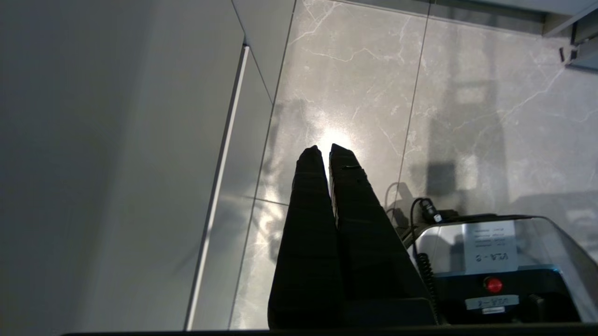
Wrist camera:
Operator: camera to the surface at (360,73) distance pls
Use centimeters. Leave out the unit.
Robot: 83.9
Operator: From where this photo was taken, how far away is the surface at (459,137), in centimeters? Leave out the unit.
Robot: 83.2
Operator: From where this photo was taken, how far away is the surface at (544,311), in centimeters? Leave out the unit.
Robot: 57.4
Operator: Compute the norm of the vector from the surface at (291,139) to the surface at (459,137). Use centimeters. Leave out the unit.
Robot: 46.4
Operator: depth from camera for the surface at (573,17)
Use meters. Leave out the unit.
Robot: 0.751
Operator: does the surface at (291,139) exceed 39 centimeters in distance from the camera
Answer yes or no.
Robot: Yes
